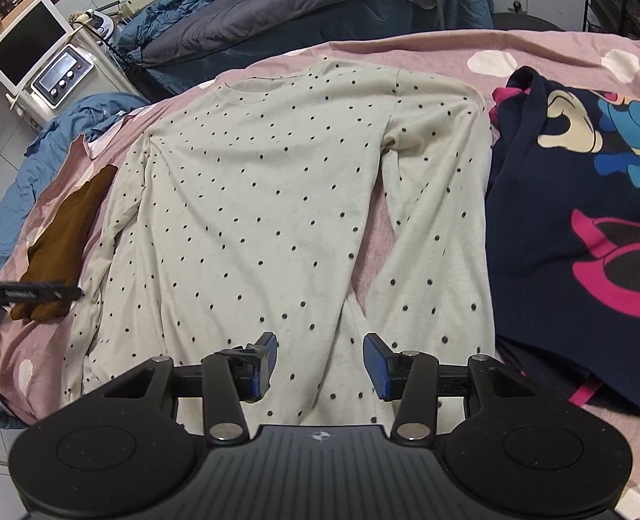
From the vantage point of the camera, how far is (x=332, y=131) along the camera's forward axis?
0.299 metres

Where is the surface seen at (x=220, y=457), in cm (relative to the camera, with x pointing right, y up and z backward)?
(-1.8, -3.6, -4.7)

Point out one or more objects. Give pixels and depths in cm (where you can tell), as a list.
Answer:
- screen (37, 69)
- navy cartoon-print garment (580, 218): 15.7 cm
- pink bed cover (430, 52): 33.3 cm
- dark bed (280, 18): 69.1 cm

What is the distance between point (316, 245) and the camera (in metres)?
0.246

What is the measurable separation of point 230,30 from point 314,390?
42.09 inches

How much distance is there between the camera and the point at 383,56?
359mm

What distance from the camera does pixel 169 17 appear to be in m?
1.045

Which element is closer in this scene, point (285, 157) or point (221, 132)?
point (285, 157)

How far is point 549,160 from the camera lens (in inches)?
6.94

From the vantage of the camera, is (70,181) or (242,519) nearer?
(242,519)

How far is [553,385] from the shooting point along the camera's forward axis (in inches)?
5.40

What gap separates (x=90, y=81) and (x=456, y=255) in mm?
1247

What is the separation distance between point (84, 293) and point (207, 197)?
20.6 centimetres

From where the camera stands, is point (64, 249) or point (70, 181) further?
point (70, 181)

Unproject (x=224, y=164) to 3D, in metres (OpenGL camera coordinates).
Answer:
(-0.108, 0.108, -0.338)

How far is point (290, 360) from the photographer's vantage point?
205 millimetres

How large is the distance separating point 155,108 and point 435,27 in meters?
0.680

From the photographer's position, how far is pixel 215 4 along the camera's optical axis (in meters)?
0.961
